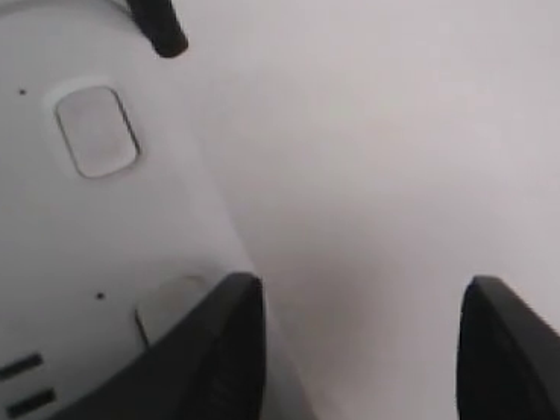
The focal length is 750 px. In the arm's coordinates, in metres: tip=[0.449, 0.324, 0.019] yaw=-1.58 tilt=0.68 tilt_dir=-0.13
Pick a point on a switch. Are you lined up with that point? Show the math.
Switch: pixel (169, 307)
Where the gripper would land if it went straight down: (337, 377)
Offset right in the picture ~ -0.032 m
Offset up in the picture ~ 0.010 m
Picture right, in the arm's axes = (cos(yaw), sin(yaw)) = (cos(-1.58), sin(-1.58)) = (-0.009, -1.000)
Picture up, in the arm's axes = (-sin(yaw), cos(yaw)) = (1.000, -0.009)
Move = offset right * picture right + offset up * picture up = -0.032 * (-0.009, -1.000) + 0.010 * (1.000, -0.009) = (0.010, 0.032) m
Target = tip + move = (0.449, 0.324) + (0.010, 0.032) = (0.459, 0.356) m
Distance to move = sqrt(0.010**2 + 0.032**2) = 0.034 m
Lined up (within 0.02 m)? 0.034 >= 0.02, so no
